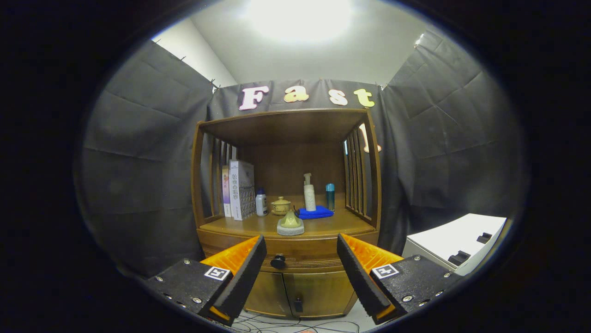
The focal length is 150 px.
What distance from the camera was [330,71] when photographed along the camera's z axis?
2128 mm

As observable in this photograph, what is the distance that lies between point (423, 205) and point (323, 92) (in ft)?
4.596

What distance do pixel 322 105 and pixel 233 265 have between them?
143.9cm

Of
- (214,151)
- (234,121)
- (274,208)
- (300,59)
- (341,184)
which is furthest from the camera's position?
(300,59)

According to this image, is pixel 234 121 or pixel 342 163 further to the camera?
pixel 342 163

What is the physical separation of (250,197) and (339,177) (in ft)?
1.366

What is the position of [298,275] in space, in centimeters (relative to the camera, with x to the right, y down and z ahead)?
(-0.3, 32.9, 33.0)

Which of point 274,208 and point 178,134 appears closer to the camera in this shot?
point 274,208

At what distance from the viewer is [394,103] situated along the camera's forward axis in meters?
1.050

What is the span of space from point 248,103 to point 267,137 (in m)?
0.975

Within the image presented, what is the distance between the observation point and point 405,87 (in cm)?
83.5

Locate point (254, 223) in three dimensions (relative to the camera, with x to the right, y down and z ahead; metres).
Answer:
(-0.157, 0.198, 0.478)

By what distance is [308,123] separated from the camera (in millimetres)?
468

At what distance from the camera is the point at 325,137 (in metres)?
0.616

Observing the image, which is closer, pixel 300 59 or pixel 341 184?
pixel 341 184

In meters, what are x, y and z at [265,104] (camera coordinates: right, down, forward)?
(-0.327, -0.744, 1.276)

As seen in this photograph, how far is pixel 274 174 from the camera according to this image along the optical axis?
714 mm

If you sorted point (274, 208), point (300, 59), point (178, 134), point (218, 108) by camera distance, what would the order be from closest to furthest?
1. point (274, 208)
2. point (178, 134)
3. point (218, 108)
4. point (300, 59)

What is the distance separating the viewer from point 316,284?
0.325m

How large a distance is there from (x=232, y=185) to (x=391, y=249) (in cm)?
135.9

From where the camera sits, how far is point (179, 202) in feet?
2.510

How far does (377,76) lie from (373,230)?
2.993m

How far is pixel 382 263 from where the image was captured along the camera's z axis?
0.250 feet
